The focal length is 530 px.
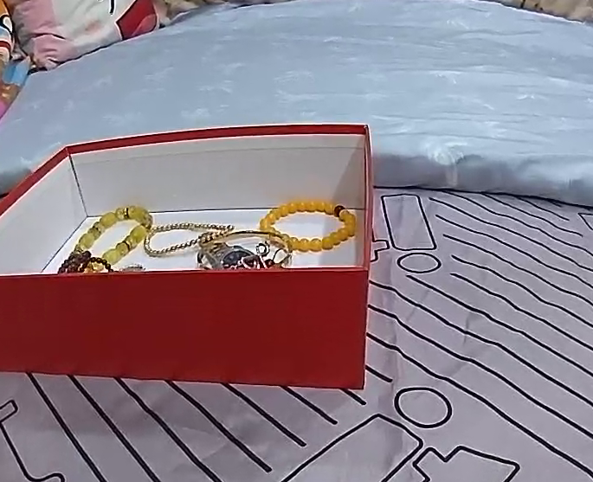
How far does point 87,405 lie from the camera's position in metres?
0.239

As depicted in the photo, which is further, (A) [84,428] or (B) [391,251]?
(B) [391,251]

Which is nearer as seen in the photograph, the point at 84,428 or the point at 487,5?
the point at 84,428

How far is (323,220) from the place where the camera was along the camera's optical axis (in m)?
0.379

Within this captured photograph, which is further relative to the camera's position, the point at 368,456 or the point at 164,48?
the point at 164,48

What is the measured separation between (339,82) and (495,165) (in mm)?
240

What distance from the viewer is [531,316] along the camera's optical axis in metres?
0.278

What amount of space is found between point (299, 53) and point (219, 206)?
1.311 ft

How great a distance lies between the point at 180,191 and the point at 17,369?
0.186m

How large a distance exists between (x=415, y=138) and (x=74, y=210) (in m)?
0.271

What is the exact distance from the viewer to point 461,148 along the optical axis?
15.77 inches

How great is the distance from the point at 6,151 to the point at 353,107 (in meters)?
0.344

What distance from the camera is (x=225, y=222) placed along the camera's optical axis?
38.7 centimetres

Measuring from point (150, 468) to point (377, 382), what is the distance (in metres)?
0.111

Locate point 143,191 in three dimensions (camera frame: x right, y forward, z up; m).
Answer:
(-0.116, 0.403, 0.041)

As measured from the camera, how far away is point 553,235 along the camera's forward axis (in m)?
0.351

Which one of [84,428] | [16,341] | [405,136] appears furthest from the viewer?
[405,136]

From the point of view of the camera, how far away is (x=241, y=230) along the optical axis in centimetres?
37.4

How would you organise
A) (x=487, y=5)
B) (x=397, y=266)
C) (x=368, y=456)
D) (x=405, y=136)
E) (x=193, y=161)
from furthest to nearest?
(x=487, y=5), (x=405, y=136), (x=193, y=161), (x=397, y=266), (x=368, y=456)

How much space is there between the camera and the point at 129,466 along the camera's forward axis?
0.208 metres

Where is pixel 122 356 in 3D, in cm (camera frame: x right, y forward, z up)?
(-8.4, 24.7, -5.4)

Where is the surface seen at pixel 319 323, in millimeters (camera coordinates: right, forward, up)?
(10, 222, -34)

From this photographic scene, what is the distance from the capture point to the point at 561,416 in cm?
21.7
